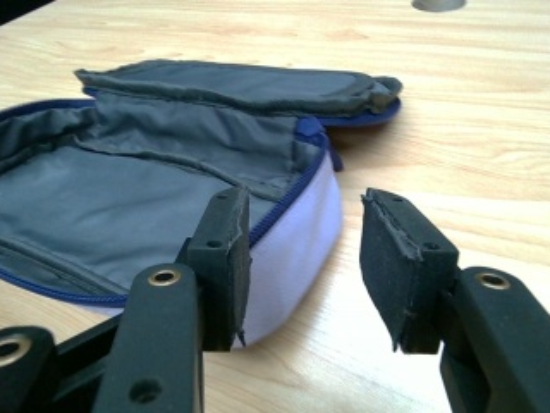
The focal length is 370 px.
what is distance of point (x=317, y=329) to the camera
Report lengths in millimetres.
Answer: The camera is separated from point (x=317, y=329) by 147 millimetres.
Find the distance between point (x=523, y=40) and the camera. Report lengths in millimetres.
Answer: The distance from the camera to point (x=523, y=40) is 287 millimetres.
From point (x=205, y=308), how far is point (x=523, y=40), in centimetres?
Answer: Going straight from point (x=205, y=308) to point (x=523, y=40) covers 33.2 centimetres.
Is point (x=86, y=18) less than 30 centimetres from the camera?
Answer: no
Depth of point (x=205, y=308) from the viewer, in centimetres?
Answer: Point (x=205, y=308) appears at a camera distance of 7.3 centimetres.
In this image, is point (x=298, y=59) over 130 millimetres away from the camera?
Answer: yes
